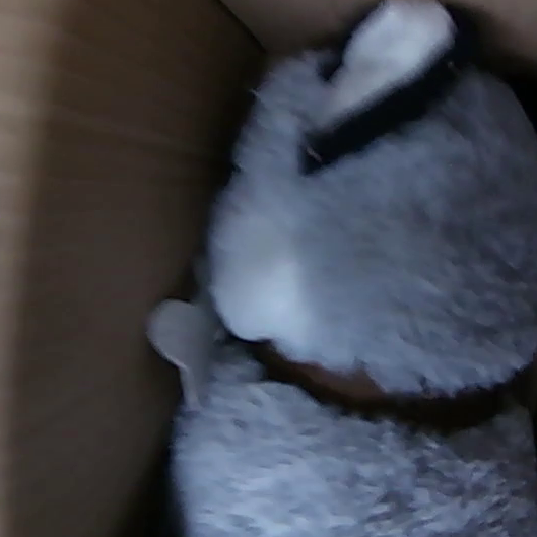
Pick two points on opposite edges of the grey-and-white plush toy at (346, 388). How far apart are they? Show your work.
Actual size ≈ 8.8 cm
Edges: (205, 361), (530, 423)
Size in the image = √((530 - 205)² + (423 - 361)²) = 331 px
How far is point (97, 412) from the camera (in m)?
0.142
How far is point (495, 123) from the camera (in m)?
0.150
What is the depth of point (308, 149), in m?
0.159
